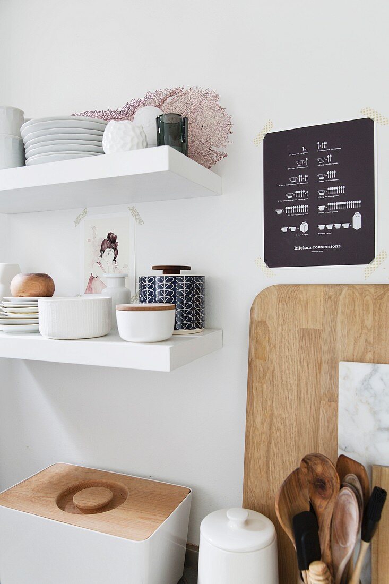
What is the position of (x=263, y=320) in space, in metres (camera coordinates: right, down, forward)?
(0.16, 0.07, 1.02)

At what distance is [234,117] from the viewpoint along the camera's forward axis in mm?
1095

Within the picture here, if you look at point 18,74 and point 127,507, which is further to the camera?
point 18,74

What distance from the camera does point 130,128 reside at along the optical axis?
3.19ft

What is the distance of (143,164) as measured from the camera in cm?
91

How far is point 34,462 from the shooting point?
4.71ft

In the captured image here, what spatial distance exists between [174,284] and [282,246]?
272mm

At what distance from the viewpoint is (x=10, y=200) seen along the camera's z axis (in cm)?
125

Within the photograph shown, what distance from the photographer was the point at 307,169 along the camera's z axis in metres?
1.02

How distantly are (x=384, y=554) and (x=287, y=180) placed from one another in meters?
0.79

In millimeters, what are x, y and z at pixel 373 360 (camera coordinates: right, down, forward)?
(371, 141, 916)

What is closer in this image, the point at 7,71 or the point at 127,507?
the point at 127,507

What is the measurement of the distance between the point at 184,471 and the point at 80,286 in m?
0.61

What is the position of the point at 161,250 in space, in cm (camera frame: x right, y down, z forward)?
(-9, -11, 120)

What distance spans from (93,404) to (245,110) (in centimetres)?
92

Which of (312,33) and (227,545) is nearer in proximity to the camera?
(227,545)

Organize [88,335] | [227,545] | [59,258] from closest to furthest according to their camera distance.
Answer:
[227,545]
[88,335]
[59,258]

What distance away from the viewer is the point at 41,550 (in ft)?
3.40

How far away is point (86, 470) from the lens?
129 cm

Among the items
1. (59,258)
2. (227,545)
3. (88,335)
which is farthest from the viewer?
(59,258)

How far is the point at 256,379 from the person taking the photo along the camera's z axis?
3.35ft

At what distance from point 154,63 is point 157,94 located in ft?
0.28

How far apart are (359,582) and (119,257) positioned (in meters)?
0.93
